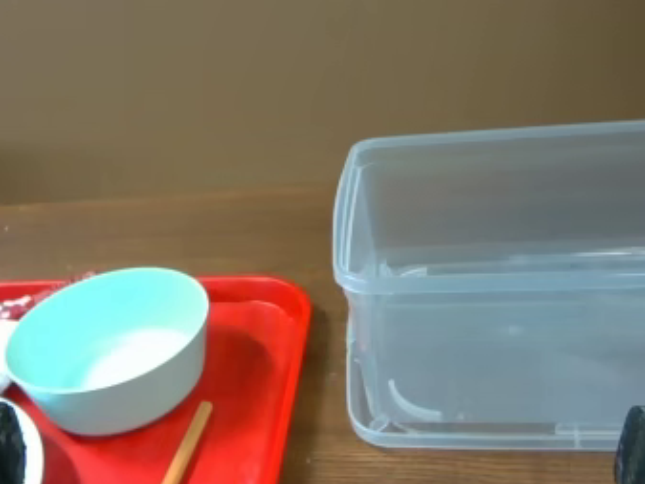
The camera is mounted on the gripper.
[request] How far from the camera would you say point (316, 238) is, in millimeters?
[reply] 533
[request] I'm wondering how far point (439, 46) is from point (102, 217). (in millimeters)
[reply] 365
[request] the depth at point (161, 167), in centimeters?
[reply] 63.8
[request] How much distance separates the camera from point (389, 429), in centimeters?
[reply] 33.5
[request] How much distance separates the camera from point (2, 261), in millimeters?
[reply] 560
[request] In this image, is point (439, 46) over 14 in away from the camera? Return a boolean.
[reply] true
